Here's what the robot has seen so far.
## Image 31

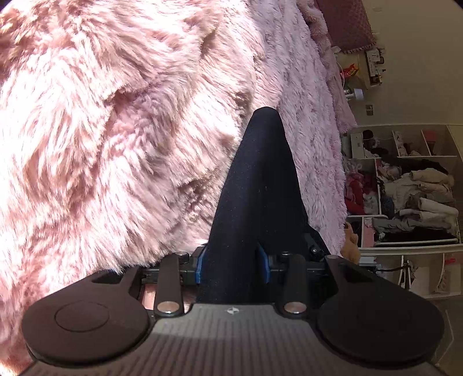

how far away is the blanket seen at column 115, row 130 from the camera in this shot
About 8.4 cm

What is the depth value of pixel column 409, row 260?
About 153.1 cm

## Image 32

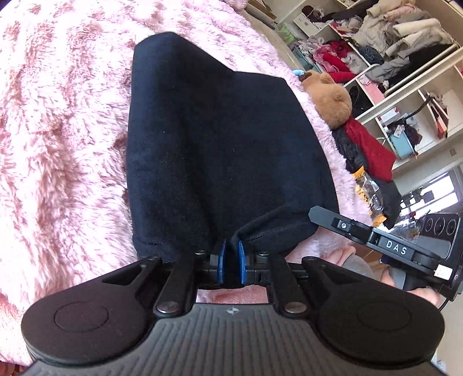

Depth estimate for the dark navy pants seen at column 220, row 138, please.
About 20.1 cm

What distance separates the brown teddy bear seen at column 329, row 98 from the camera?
About 51.0 cm

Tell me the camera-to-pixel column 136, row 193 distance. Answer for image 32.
About 13.8 cm

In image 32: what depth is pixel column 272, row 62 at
About 41.0 cm

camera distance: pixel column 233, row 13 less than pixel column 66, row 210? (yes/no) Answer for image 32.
No

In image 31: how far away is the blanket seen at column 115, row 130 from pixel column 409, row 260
About 242.8 cm

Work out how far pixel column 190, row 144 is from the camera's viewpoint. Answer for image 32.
About 17.4 cm

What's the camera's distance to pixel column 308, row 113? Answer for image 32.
About 36.9 cm

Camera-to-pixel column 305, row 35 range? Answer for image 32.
About 193.3 cm

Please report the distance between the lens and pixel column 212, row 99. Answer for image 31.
About 14.3 cm

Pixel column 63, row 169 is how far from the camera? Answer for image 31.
About 6.4 cm

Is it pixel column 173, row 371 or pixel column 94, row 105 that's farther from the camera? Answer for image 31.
Pixel column 94, row 105

